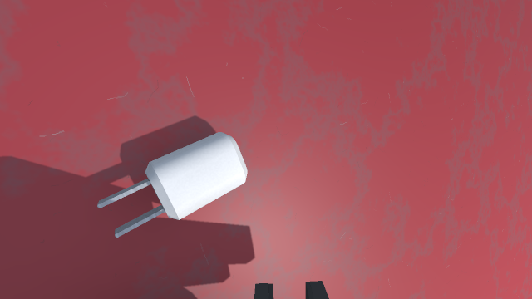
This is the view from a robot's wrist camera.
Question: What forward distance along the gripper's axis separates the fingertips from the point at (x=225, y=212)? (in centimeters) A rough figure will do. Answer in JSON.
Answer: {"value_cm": 2}

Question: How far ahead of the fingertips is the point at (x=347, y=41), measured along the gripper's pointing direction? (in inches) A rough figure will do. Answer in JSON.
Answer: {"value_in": 3}

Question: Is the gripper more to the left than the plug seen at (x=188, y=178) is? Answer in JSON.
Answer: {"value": false}

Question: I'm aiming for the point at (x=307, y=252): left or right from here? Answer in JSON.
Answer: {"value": "right"}

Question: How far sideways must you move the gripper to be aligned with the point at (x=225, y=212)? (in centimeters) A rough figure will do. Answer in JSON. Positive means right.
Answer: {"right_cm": -3}

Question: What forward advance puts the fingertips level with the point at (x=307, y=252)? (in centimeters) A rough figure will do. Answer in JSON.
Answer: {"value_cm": 4}

